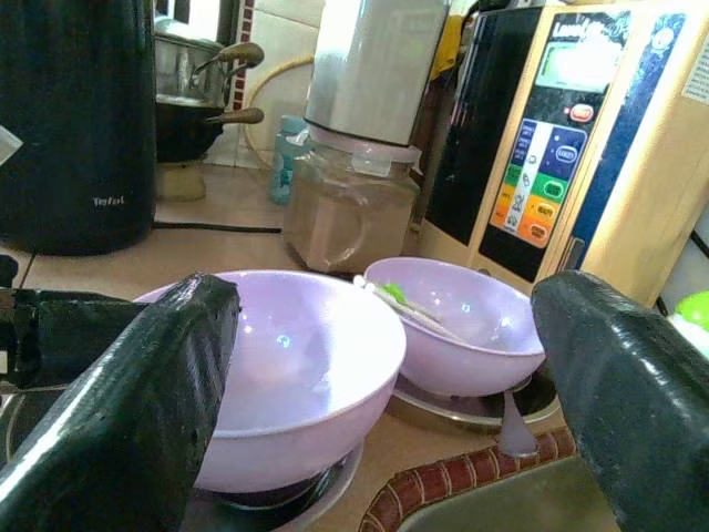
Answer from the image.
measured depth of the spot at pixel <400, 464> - 25.6 centimetres
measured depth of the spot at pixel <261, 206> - 65.8 centimetres
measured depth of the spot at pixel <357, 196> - 42.9 centimetres
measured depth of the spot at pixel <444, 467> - 26.3 centimetres
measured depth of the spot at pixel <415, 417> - 28.4 centimetres
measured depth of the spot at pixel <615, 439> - 7.4 centimetres
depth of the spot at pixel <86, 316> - 17.0 centimetres
